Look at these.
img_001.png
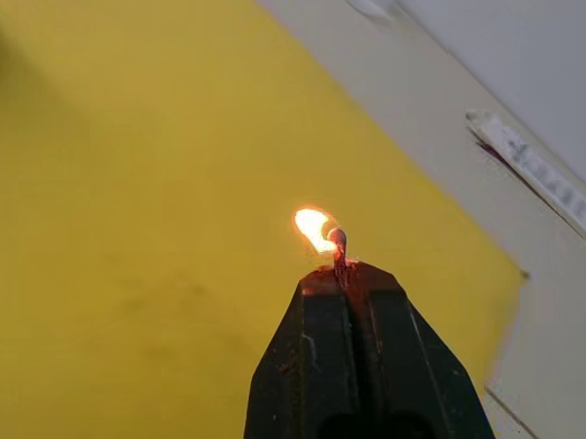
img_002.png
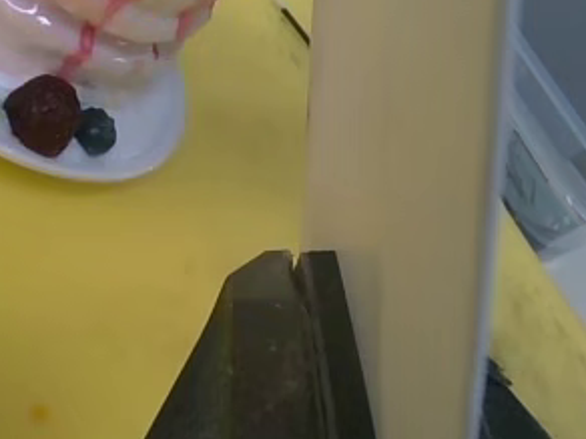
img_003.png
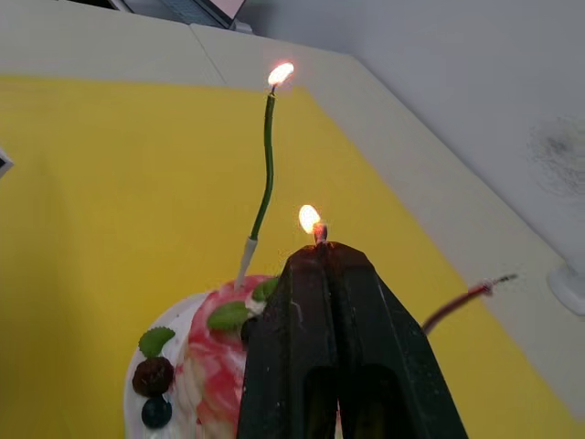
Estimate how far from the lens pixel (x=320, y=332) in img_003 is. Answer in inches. 2.5
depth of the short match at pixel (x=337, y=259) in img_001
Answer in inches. 3.8
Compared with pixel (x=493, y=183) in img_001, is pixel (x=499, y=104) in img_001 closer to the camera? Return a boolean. False
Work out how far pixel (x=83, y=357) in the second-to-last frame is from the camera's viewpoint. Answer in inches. 7.4
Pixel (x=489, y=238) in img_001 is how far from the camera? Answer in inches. 15.3
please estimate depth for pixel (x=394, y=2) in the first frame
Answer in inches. 19.2
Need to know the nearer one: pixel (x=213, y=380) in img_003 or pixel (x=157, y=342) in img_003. pixel (x=213, y=380) in img_003
